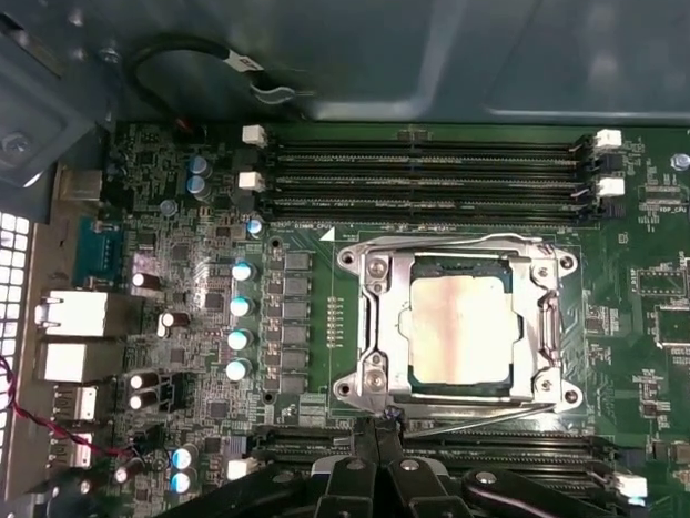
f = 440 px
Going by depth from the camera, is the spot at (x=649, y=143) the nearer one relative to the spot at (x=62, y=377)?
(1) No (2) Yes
(1) No
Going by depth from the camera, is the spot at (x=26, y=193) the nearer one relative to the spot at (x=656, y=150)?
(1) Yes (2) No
(1) Yes
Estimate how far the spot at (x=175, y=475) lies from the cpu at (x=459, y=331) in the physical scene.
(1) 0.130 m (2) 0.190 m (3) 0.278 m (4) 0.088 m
(1) 0.130 m
